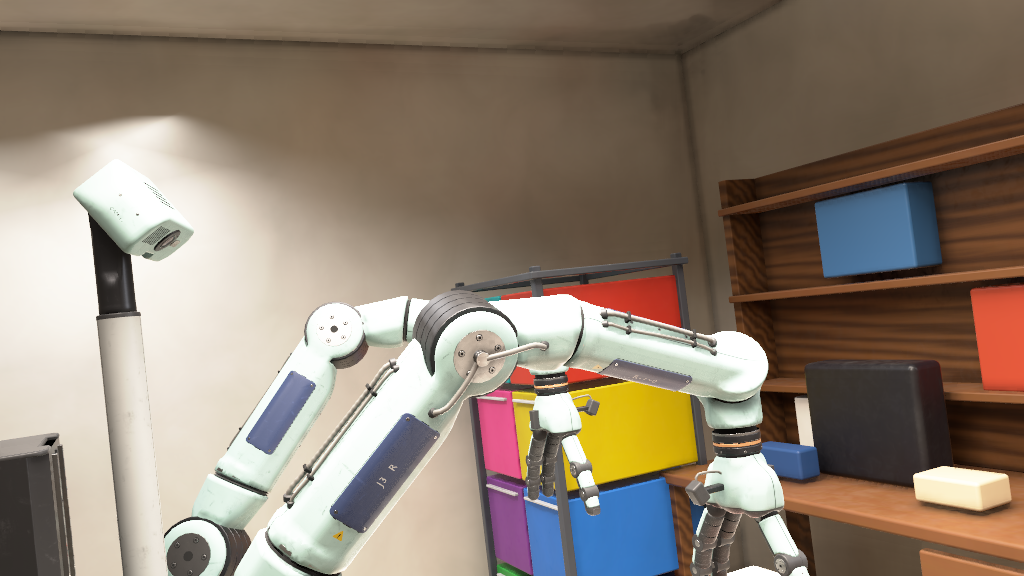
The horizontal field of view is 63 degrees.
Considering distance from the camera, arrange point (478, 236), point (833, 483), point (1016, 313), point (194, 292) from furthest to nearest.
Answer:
1. point (478, 236)
2. point (194, 292)
3. point (833, 483)
4. point (1016, 313)

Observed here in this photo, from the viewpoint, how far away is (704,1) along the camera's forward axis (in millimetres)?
3387

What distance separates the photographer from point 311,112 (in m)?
3.289

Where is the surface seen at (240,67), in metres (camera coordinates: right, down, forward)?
(-1.034, -0.840, 3.184)

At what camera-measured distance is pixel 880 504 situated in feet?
7.045

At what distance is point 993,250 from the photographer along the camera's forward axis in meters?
2.304

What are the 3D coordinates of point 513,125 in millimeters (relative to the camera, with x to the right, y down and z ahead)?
(7, -714, 3674)

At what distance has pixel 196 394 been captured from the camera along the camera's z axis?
302.7 cm

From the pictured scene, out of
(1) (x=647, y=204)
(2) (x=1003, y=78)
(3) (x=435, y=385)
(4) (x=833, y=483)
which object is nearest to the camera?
(3) (x=435, y=385)

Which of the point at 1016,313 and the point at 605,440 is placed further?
the point at 605,440

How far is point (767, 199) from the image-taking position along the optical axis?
2.836 meters

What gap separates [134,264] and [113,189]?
214.9 cm

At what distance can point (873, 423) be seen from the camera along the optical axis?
2341mm

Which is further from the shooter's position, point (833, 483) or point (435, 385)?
point (833, 483)

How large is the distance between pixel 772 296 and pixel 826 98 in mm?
980

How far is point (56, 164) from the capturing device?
2.889 m

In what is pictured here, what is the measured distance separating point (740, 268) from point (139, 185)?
2401mm

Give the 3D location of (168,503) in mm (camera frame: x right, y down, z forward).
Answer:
(-1216, 763, 2959)

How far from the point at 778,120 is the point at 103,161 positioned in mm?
2666

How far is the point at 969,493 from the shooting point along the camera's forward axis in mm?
1963

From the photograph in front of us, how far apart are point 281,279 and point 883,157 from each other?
2.151m

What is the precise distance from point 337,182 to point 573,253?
3.597 feet

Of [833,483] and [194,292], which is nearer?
[833,483]
